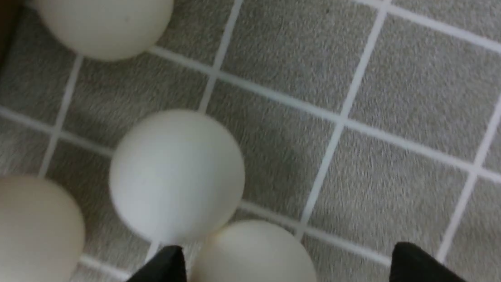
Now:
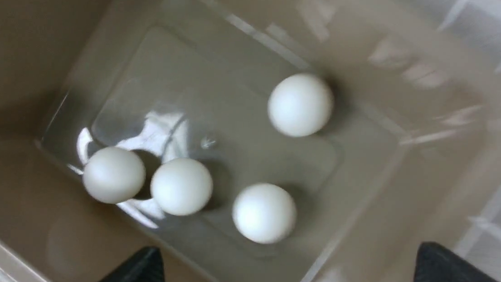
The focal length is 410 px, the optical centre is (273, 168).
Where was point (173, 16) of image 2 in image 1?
out of view
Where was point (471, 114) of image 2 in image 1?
out of view
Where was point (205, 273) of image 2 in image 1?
out of view
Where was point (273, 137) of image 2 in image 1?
out of view
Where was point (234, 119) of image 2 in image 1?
out of view
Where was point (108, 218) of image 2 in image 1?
out of view
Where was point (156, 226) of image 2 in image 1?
out of view
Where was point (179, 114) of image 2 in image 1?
out of view
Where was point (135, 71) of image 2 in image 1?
out of view
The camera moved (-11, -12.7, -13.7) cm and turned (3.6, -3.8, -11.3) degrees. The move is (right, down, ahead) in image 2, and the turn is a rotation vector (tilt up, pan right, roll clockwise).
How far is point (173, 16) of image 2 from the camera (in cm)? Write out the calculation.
In image 1: out of view, so can't triangulate
Depth ≈ 30.8 cm
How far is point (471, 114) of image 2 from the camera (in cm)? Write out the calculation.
In image 1: out of view, so can't triangulate
Depth ≈ 21.7 cm
